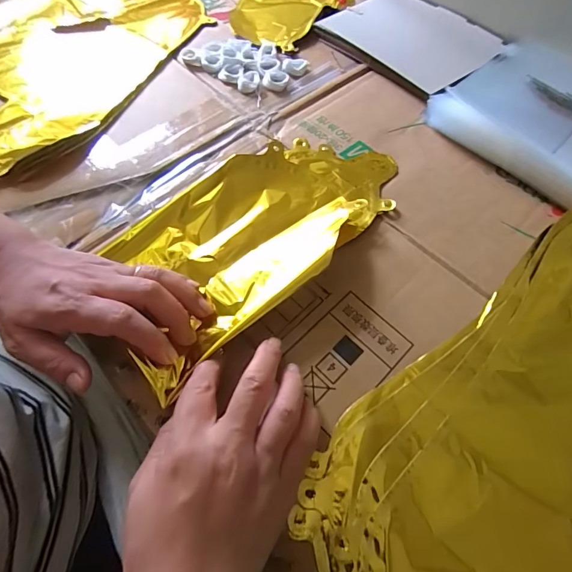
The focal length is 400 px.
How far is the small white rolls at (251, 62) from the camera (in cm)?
49.2
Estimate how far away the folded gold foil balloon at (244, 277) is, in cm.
35.7
